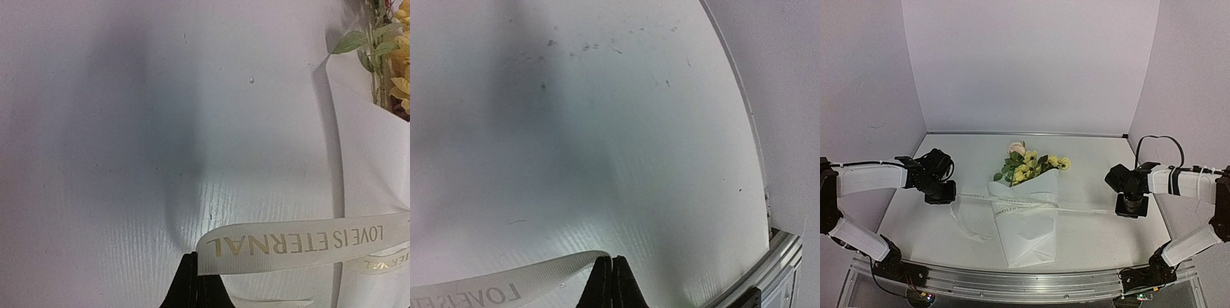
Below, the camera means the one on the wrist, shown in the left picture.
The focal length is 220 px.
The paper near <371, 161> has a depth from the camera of 0.183 meters.
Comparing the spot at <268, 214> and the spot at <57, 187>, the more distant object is the spot at <268, 214>.
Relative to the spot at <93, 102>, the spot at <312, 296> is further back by 0.034 meters.
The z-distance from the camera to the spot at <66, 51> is 0.141 meters.
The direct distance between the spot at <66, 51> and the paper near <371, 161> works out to 0.307 meters.
